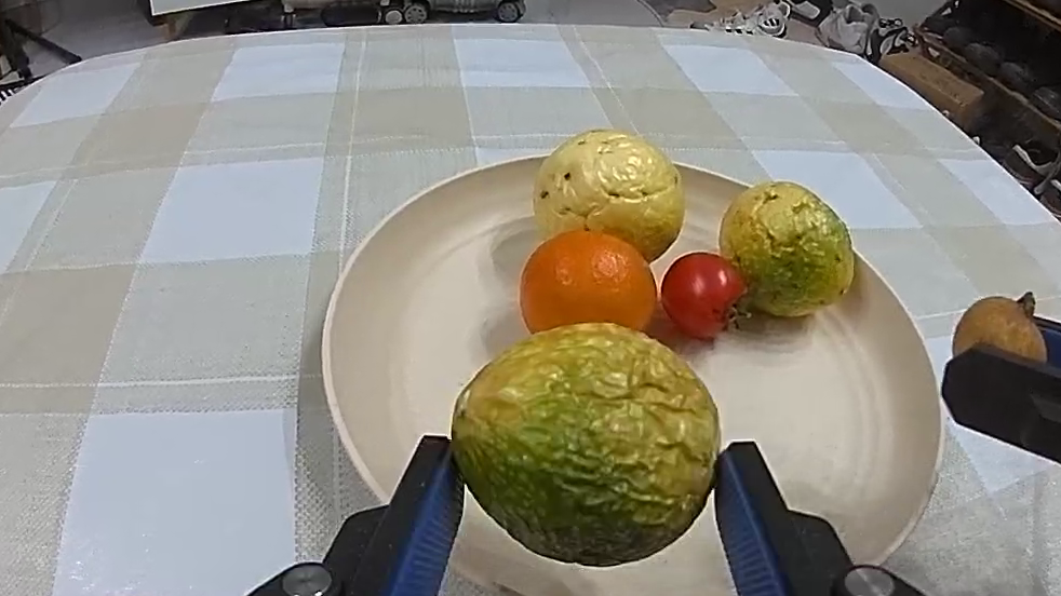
Query: Were the photo reflected across its vertical midline, where would the tomato at pixel 703,297 end up, left or right?
Result: left
Query: If someone viewed this photo upside down, would the wrinkled green-yellow fruit at pixel 587,443 look higher than the tomato at pixel 703,297 to them?
Result: yes
Query: Should the camera pan left to bring the cream plate at pixel 833,405 to the centre of the shot?
Result: no
Query: A card covers exactly one half of the image, right or left. Which half must it be if the tomato at pixel 703,297 is showing?
Result: left
